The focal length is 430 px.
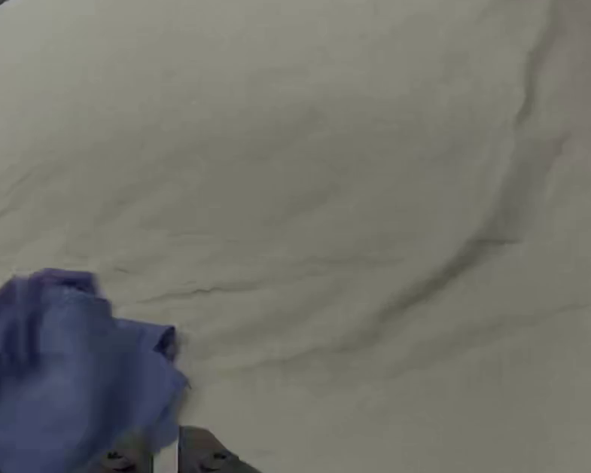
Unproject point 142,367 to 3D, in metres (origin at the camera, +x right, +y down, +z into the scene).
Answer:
(-0.095, 0.085, 0.254)

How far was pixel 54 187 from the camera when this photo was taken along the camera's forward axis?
0.411m

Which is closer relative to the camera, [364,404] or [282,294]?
[364,404]

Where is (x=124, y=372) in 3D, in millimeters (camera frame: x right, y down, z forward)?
(-105, 87, 246)

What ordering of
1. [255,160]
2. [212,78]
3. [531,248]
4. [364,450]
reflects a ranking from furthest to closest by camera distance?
[212,78]
[255,160]
[531,248]
[364,450]

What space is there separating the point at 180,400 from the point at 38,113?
48.1 centimetres

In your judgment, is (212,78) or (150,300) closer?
(150,300)

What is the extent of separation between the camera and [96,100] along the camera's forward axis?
1.624 feet

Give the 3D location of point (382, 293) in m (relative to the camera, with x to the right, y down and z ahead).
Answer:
(0.059, 0.036, 0.284)

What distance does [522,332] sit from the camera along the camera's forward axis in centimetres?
25.3

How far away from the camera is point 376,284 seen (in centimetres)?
28.7

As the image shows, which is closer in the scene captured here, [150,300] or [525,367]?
[525,367]

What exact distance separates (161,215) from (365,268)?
0.583 feet

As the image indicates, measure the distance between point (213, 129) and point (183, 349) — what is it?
224mm

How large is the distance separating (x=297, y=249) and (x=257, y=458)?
146 millimetres

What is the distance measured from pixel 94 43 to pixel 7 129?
0.211 metres

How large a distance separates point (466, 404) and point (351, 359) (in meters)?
0.077

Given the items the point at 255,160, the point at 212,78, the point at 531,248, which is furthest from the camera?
the point at 212,78

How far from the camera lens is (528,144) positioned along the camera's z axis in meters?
0.334

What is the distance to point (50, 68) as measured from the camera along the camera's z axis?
60.1 centimetres

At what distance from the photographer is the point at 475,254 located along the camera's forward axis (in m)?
0.288

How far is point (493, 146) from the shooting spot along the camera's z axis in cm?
33.8

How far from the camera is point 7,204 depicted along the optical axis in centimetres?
41.4
